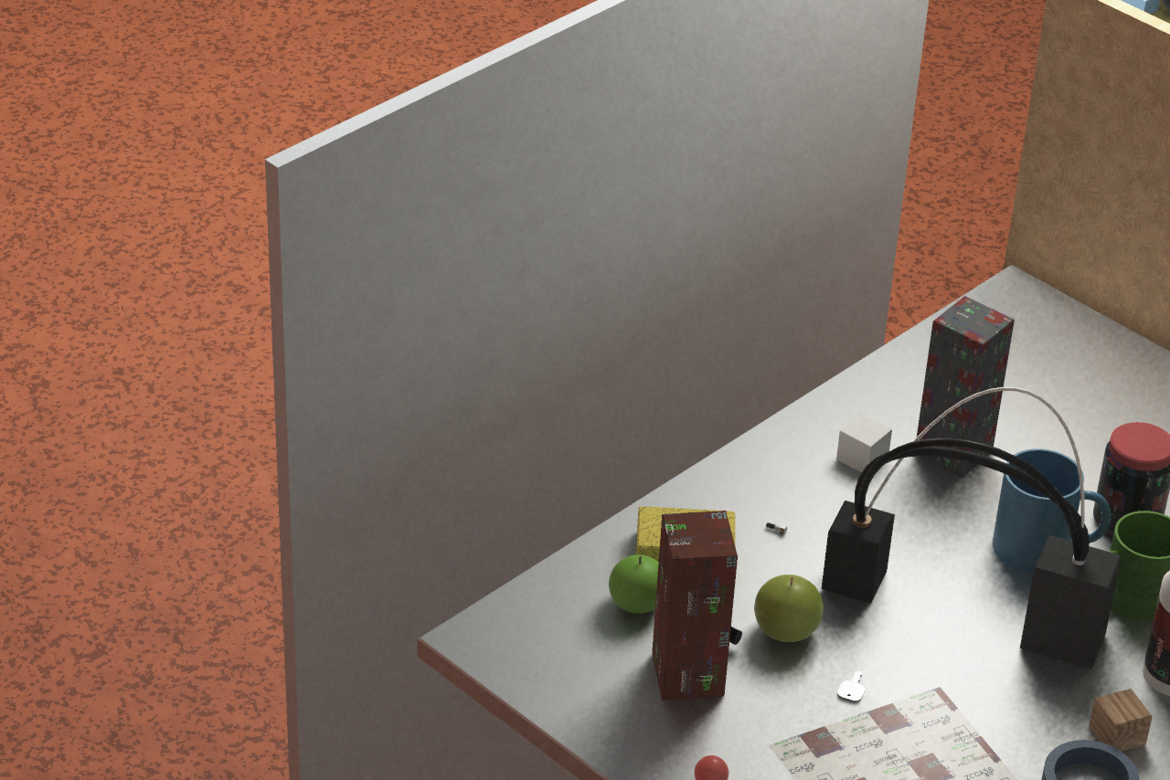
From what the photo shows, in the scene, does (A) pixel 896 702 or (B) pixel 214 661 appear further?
(B) pixel 214 661

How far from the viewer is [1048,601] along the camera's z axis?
2.992 meters

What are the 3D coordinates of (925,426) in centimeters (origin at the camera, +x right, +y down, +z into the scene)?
(39.7, 4.2, 326.9)

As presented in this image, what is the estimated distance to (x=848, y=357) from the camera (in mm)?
3834

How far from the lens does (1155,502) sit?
3.159 meters

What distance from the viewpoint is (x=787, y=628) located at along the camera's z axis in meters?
3.002

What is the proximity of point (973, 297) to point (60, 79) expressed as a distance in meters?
2.282

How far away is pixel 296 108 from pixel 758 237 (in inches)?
73.20

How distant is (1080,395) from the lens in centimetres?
340.5

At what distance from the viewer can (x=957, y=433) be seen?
3.241 meters

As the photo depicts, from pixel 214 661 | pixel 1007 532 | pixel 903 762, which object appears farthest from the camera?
pixel 214 661

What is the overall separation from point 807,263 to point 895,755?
0.908m

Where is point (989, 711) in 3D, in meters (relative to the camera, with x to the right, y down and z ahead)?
(0.428, 0.341, 2.969)

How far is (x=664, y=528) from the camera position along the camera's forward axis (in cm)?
288.0

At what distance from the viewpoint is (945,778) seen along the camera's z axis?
2.889 m

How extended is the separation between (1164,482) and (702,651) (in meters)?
0.597

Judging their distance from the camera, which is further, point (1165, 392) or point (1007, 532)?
point (1165, 392)

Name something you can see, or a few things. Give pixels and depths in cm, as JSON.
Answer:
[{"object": "key", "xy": [852, 690], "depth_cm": 298.2}, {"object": "jar", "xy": [1134, 471], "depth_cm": 313.3}]
